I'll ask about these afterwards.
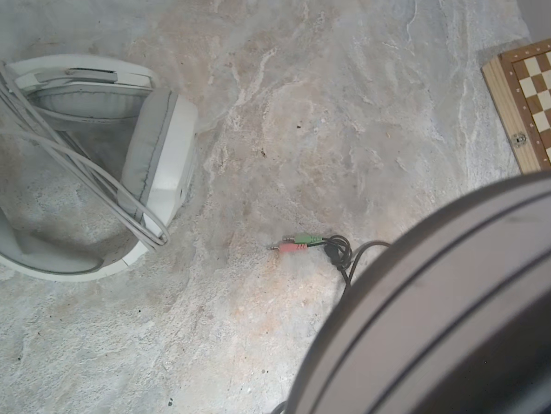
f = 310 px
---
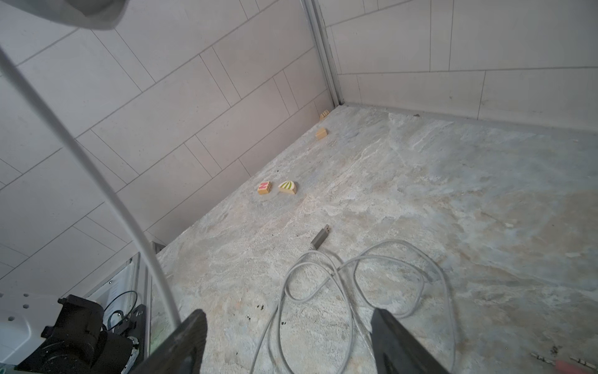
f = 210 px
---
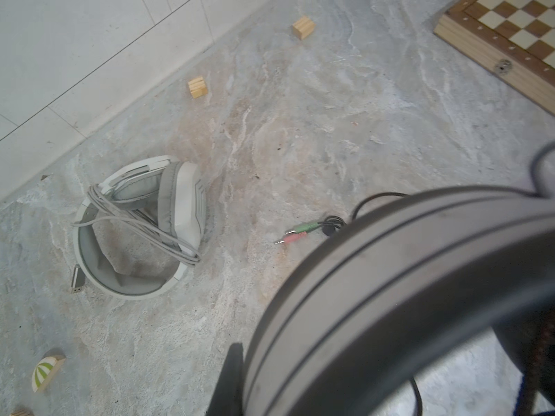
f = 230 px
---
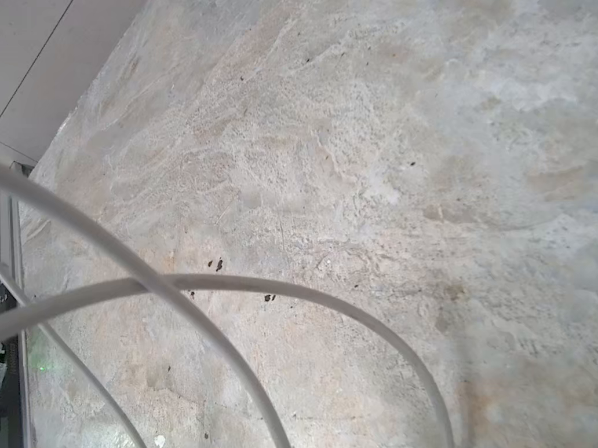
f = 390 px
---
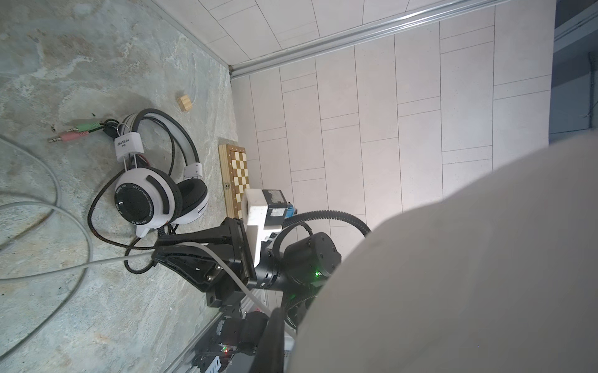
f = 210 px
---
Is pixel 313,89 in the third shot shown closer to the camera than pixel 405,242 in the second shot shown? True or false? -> false
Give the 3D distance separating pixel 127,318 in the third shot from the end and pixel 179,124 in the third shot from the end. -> approx. 32.7 cm
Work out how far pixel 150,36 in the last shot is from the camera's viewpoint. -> approx. 44.8 cm
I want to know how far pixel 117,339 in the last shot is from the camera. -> approx. 34.3 cm
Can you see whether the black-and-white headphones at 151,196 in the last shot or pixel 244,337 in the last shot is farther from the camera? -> pixel 244,337 in the last shot
